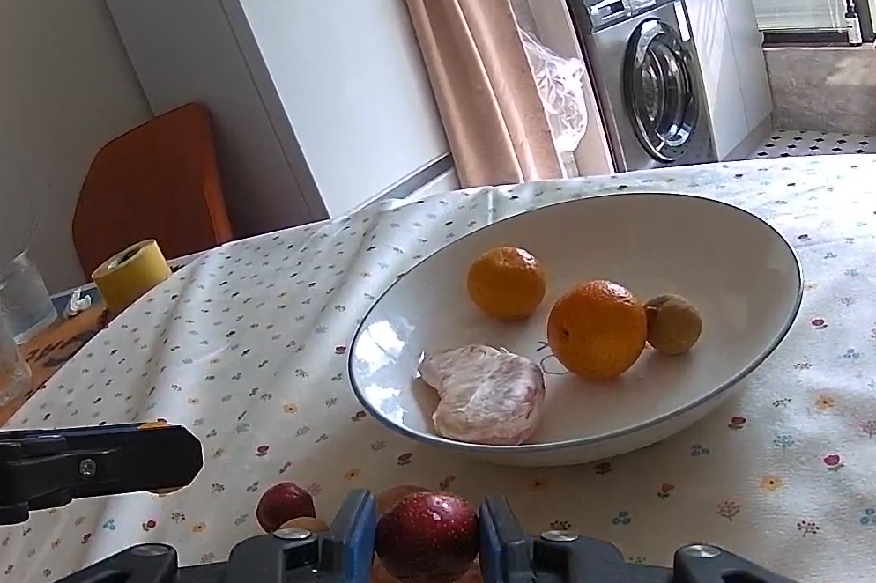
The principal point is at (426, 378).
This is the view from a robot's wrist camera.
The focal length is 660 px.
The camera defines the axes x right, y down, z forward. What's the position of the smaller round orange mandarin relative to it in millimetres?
(38, -33, 331)
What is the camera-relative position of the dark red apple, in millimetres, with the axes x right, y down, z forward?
(-1, 36, 120)
